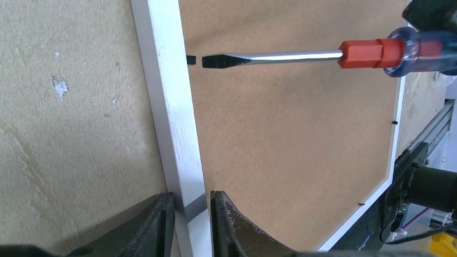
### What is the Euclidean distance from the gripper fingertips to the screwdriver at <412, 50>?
11.8 centimeters

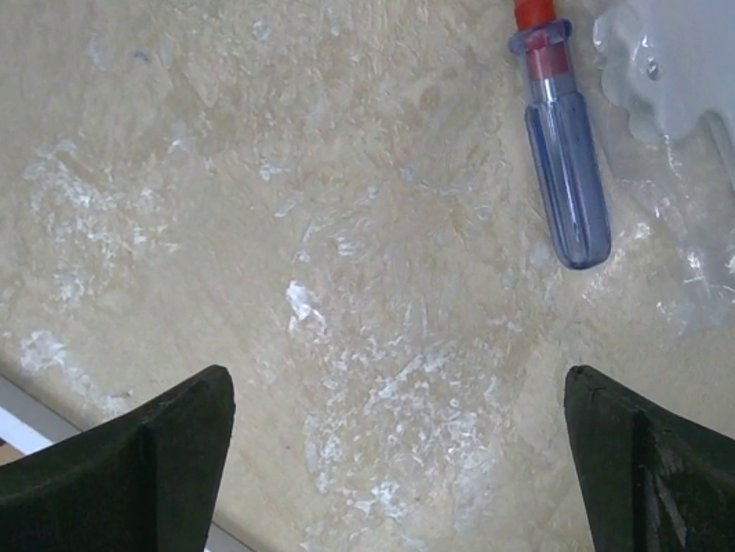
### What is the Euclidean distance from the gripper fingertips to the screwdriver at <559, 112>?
10.6 centimeters

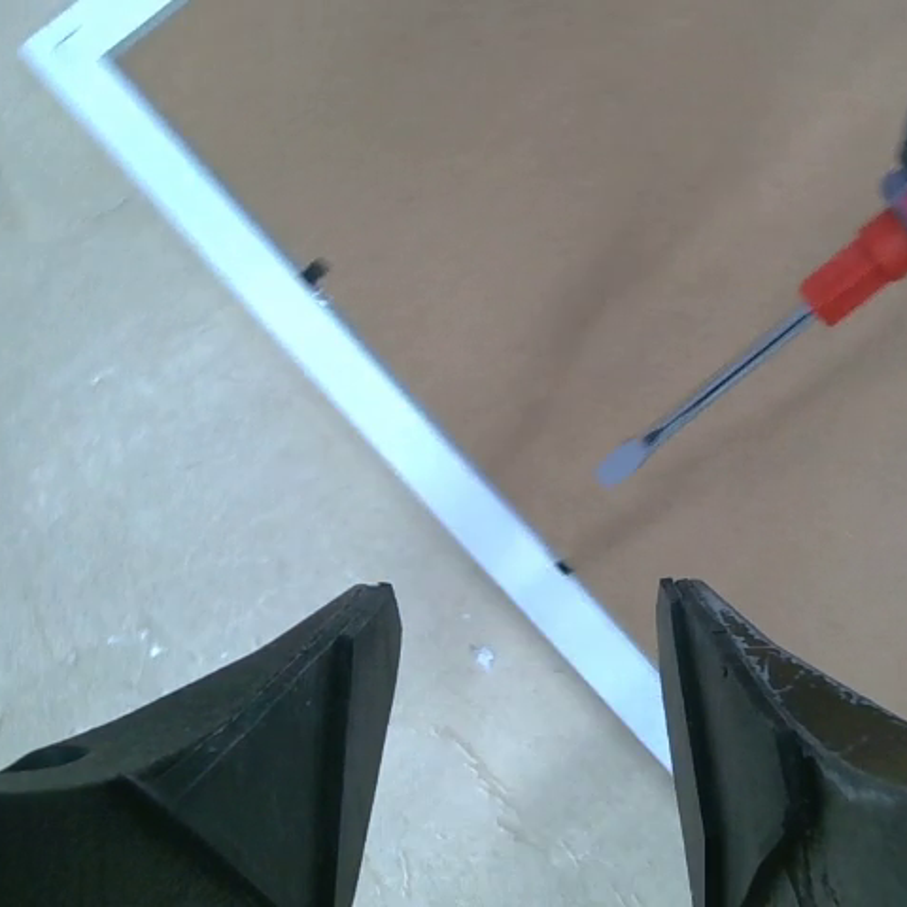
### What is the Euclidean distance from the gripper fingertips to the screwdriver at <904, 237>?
9.1 centimeters

